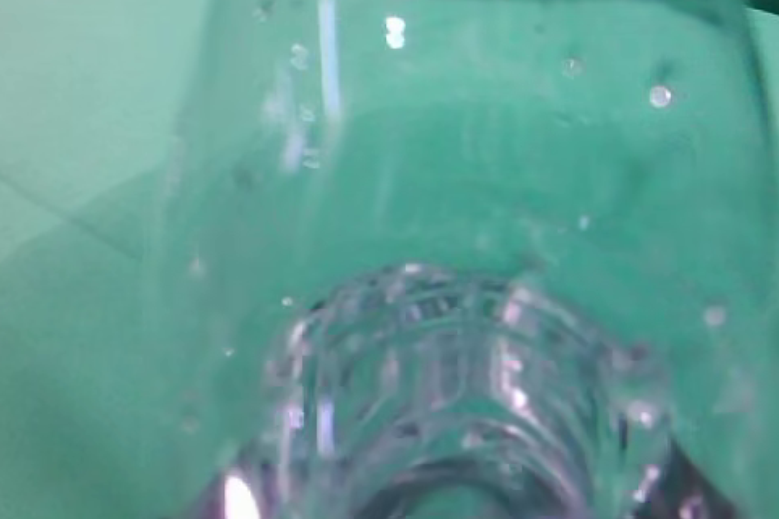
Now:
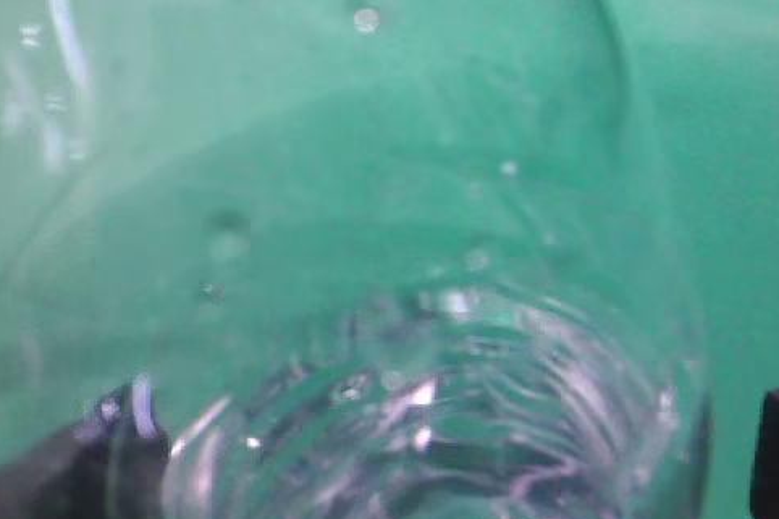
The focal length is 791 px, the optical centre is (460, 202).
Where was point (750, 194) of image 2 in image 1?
out of view
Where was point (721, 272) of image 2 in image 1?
out of view
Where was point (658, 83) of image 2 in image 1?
[742, 166]
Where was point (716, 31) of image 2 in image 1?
out of view
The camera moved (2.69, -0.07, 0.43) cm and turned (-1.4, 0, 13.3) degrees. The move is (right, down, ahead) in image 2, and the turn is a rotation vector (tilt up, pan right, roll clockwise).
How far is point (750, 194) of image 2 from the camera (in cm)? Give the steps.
Match in image 1: out of view, so can't triangulate
Depth ~ 25.0 cm
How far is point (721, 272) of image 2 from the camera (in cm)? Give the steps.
Match in image 1: out of view, so can't triangulate
Depth ~ 22.6 cm
